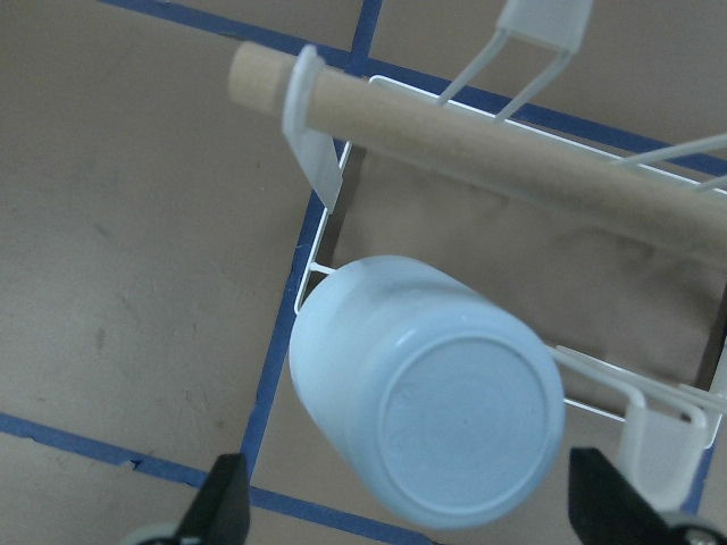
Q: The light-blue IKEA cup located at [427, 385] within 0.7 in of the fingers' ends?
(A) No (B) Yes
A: A
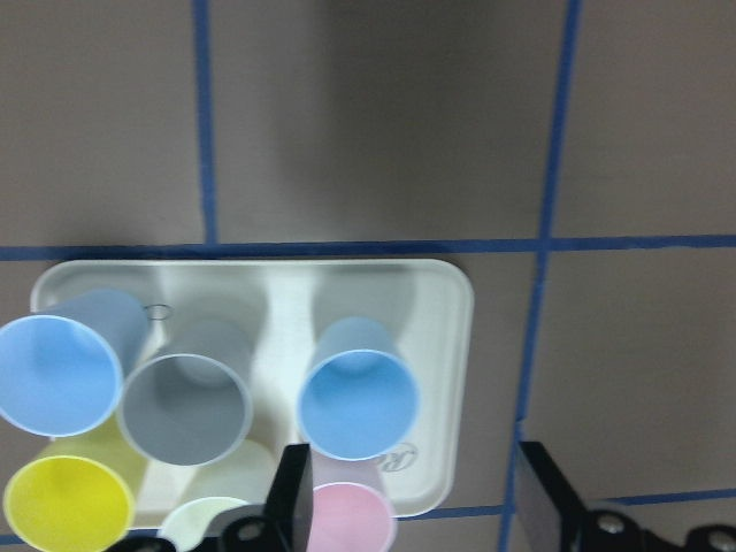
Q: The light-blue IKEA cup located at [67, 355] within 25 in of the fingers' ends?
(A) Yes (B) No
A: A
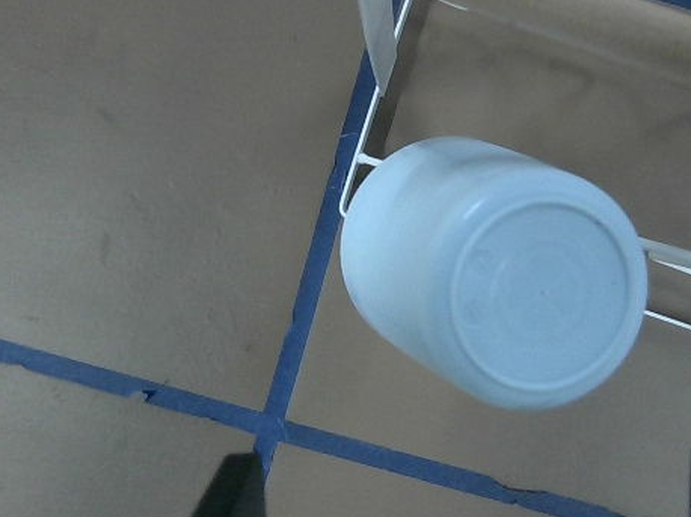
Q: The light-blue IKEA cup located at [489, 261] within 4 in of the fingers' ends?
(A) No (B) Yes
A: B
